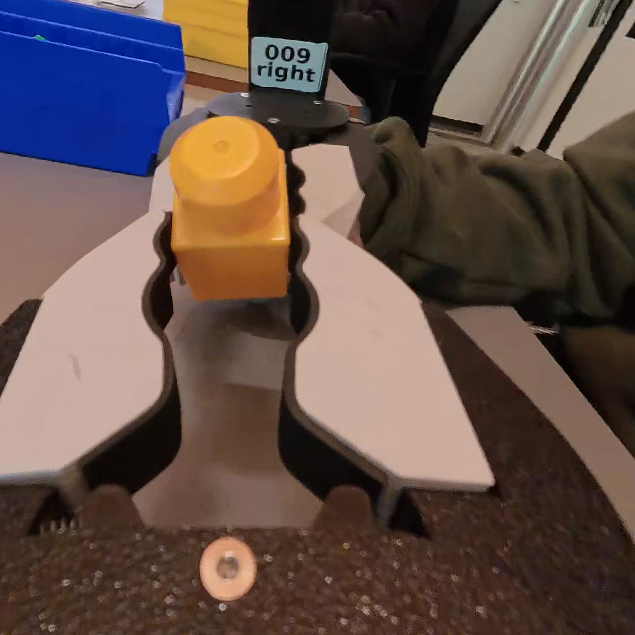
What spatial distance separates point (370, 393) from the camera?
0.078 m

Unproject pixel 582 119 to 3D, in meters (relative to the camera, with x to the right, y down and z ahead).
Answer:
(1.763, -1.401, 3.374)

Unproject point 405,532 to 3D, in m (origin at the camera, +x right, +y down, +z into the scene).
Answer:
(0.011, 0.029, 0.071)

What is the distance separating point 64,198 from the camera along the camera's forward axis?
31.6 centimetres

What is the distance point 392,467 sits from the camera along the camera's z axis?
70 mm

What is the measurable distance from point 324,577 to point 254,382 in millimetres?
197

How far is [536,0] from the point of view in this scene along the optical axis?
11.717ft

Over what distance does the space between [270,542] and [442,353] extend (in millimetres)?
47

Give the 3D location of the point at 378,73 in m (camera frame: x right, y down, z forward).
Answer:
(0.147, -0.626, 1.133)

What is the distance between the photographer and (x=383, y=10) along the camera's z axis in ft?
3.531

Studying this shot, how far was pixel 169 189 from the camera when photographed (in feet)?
0.523

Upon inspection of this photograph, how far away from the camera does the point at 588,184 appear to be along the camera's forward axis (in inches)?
14.66

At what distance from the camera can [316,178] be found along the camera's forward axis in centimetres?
18.0

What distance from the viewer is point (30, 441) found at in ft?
0.204
